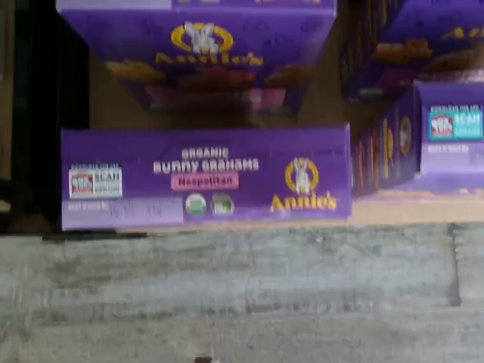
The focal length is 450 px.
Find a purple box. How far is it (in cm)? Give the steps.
Location: (128, 179)
Opposite edges: (62, 180), (350, 175)
Size in pixels = sqrt((350 - 62)^2 + (180 - 175)^2) = 288 px
Physical size: about 13.5 cm
Distance from the camera = focal length * physical size / size in pixels = 450 * 13.5 / 288 = 21.1 cm
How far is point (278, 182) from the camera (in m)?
0.213
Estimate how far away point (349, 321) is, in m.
0.469
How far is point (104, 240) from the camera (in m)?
0.492
